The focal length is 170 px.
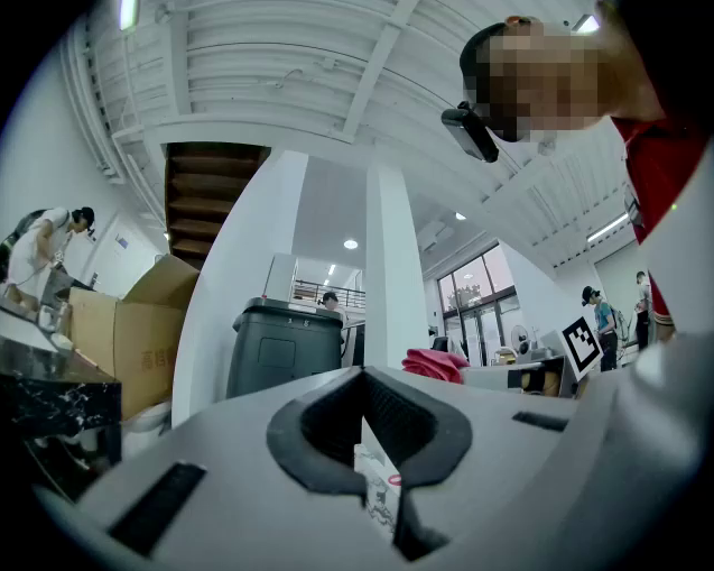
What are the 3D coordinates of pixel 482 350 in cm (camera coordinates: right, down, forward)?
(422.7, 220.4, 474.7)

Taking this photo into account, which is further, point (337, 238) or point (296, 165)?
point (337, 238)

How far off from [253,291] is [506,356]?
16.320ft

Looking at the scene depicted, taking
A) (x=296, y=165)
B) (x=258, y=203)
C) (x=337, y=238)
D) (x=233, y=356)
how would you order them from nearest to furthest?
1. (x=233, y=356)
2. (x=258, y=203)
3. (x=296, y=165)
4. (x=337, y=238)

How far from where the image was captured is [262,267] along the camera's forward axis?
1.542 m

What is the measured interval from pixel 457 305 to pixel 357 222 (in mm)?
5095

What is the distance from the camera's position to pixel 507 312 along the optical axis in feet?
13.888

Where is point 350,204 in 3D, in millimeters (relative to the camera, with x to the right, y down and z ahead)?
(-141, -1684, 3327)

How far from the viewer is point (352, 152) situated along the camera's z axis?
1.293 m

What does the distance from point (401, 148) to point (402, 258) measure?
1425mm

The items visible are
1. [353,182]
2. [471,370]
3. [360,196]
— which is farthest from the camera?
[360,196]

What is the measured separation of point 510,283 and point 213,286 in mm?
6403

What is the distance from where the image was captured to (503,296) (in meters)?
4.340

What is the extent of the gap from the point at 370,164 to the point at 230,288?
4.925ft

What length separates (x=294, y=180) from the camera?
204.0 cm

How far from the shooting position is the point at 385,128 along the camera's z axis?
1271 mm

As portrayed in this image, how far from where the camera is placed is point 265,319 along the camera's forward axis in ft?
2.390

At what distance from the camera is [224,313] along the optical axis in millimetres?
819

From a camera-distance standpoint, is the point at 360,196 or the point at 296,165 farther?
the point at 360,196

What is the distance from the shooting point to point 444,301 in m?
6.404

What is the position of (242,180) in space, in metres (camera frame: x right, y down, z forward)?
(-1.280, -1.179, 1.506)

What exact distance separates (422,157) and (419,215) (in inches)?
104.16

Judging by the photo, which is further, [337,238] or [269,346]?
[337,238]
